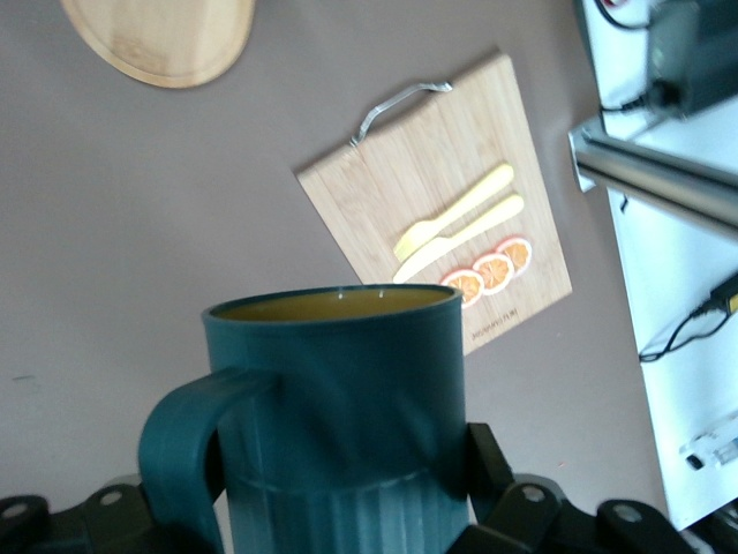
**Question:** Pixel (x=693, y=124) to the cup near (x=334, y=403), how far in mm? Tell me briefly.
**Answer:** Just about 662 mm.

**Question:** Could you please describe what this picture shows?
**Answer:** A dark teal mug is held between black gripper fingers above a grey-brown surface, with a rectangular board decorated with cutlery and citrus slices, part of a round board, and some cables and equipment off to the right.

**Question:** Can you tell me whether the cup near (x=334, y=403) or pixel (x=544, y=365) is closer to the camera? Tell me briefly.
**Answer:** Closer: the cup near (x=334, y=403)

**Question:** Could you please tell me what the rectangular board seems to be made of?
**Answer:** It seems to be made of light-coloured wood, with a metal handle.

